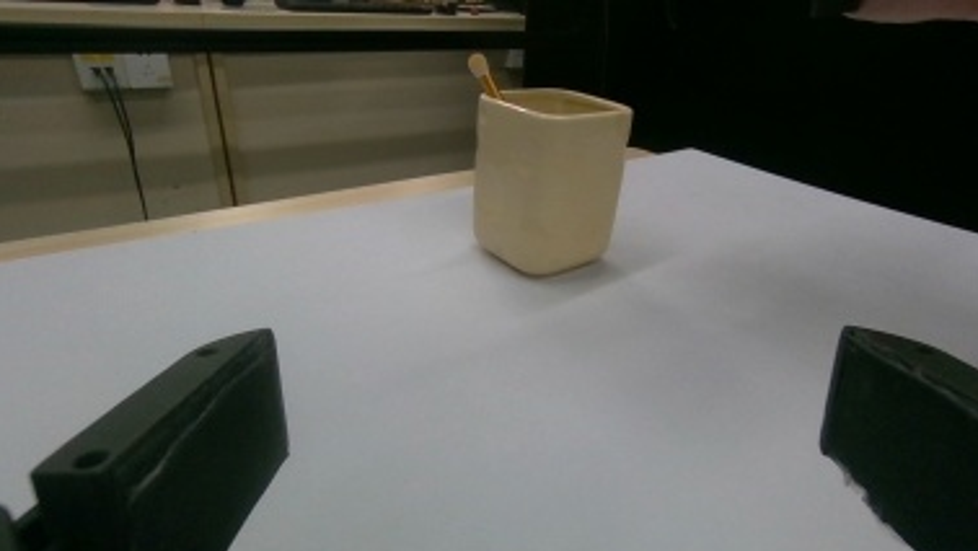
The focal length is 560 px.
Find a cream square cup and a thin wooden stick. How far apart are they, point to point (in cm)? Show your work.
Cream square cup: at (549, 182), depth ≈ 34.9 cm
Thin wooden stick: at (485, 73), depth ≈ 36.8 cm
Difference across the image ≈ 8.6 cm
Depth difference = 36.8 − 34.9 = 1.9 cm
Total distance = √(difference across the image² + depth difference²) = √(8.6² + 1.9²) = 8.8 cm
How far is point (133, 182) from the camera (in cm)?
130.7
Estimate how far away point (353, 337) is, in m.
0.313
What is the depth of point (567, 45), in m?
1.429
